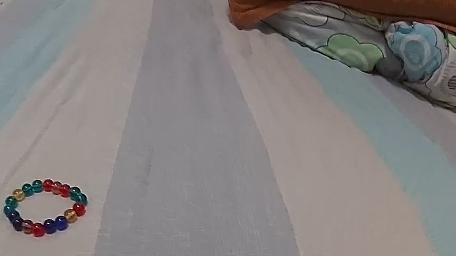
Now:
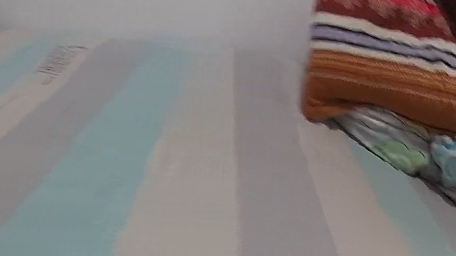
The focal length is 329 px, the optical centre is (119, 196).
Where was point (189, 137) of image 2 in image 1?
[88, 55]
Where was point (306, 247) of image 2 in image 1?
[215, 138]
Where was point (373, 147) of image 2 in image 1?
[318, 46]
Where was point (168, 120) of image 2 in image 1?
[70, 45]
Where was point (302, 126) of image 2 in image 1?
[229, 34]
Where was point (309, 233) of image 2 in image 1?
[222, 124]
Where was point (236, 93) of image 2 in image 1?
[154, 13]
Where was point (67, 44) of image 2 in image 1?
out of view
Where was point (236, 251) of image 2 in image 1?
[115, 150]
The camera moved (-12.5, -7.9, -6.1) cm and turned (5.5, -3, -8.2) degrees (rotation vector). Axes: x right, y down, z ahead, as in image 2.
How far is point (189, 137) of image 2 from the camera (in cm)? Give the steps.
In image 1: (88, 55)
Lens distortion: too large to triangulate
Estimated depth ≈ 60.3 cm
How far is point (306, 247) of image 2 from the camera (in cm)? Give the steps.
In image 1: (215, 138)
Lens distortion: too large to triangulate
Estimated depth ≈ 37.8 cm
